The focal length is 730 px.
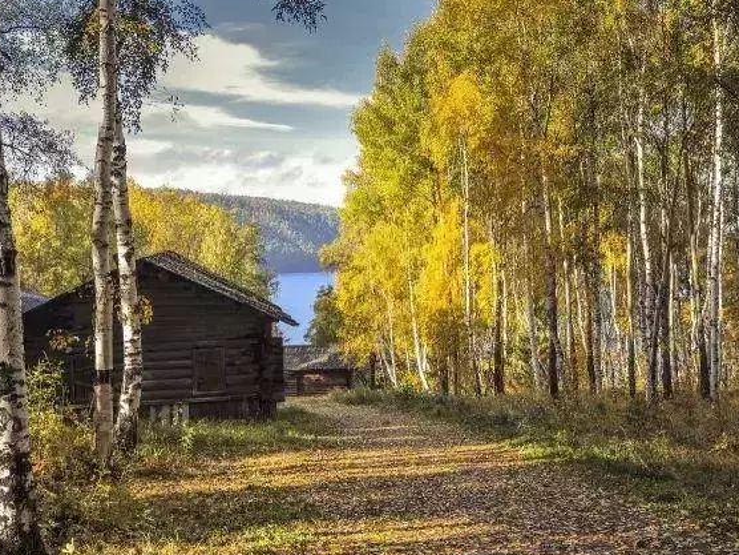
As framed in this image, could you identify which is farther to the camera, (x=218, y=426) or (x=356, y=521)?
(x=218, y=426)

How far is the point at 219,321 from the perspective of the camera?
26521mm

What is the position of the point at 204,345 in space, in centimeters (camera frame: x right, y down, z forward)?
(-595, 244, 2633)

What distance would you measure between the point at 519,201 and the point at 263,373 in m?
11.1

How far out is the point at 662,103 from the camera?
65.1 ft

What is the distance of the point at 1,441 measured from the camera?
7567 millimetres

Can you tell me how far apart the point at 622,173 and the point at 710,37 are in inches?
385

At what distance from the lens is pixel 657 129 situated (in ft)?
72.6

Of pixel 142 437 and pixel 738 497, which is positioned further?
pixel 142 437

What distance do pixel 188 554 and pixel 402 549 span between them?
2513mm

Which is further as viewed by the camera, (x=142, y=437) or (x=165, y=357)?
(x=165, y=357)

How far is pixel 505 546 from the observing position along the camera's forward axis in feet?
28.9

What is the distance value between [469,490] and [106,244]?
25.9 feet

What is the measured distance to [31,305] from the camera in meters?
28.9

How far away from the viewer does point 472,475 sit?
13.7 metres

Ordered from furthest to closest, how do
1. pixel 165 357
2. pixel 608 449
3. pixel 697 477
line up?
pixel 165 357, pixel 608 449, pixel 697 477

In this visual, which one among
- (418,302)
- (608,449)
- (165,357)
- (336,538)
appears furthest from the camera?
(418,302)

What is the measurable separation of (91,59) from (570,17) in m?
13.7

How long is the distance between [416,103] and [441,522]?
919 inches

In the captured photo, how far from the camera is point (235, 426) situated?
2292 centimetres

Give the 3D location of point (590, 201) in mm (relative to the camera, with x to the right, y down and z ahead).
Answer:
(6730, -2304, 21962)

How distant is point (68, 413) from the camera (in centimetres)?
1421

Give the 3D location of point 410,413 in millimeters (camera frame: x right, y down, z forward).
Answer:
(1573, 5252, 28152)
